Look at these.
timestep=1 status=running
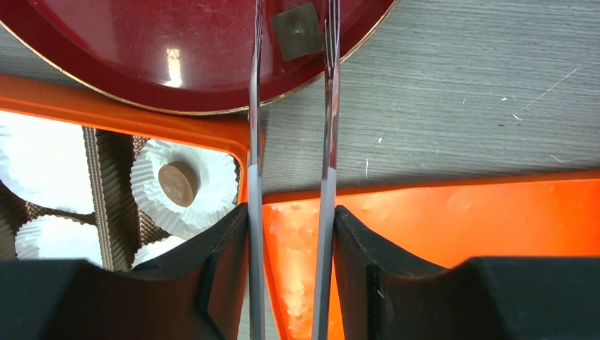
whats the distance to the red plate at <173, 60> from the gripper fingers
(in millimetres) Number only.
143
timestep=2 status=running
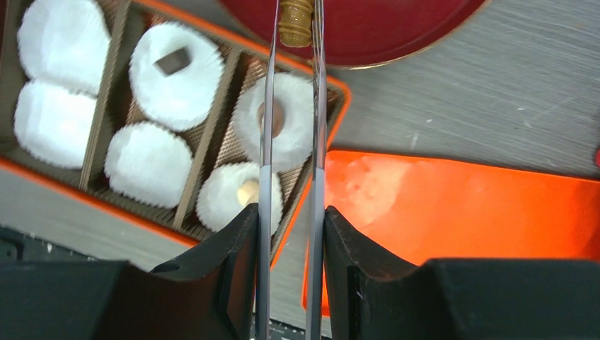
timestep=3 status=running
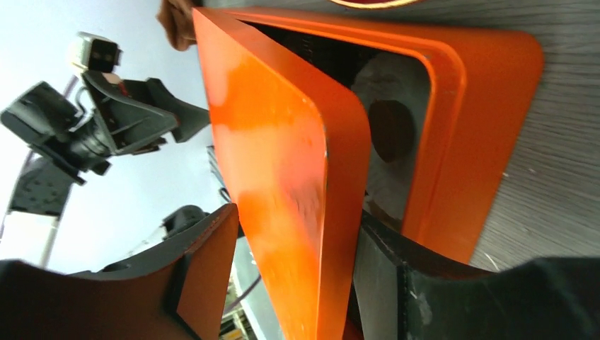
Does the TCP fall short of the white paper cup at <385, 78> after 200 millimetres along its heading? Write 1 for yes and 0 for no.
0
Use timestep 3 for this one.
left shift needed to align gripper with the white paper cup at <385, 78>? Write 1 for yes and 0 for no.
0
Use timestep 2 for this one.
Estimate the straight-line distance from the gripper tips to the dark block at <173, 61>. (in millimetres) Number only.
213
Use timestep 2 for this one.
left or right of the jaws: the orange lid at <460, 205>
right
